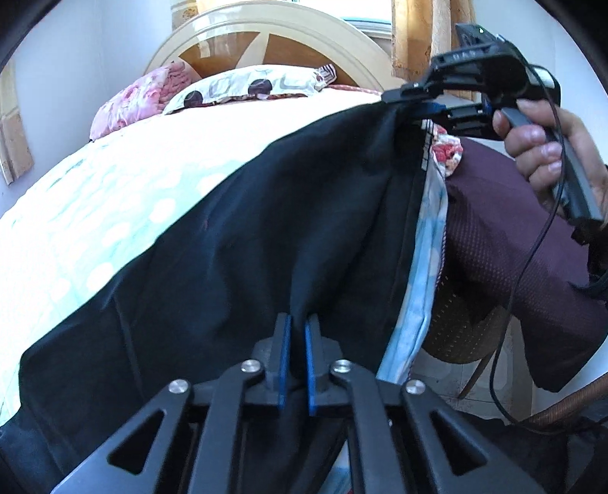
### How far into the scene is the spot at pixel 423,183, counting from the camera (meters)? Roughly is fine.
Roughly 0.18 m.

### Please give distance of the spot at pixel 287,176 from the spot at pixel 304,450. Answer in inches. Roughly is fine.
Looks like 6 in.

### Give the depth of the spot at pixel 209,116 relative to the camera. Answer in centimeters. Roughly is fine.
Close to 55 cm.

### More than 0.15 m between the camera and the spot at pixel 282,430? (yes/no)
No.

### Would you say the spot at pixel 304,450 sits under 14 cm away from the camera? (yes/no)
Yes.

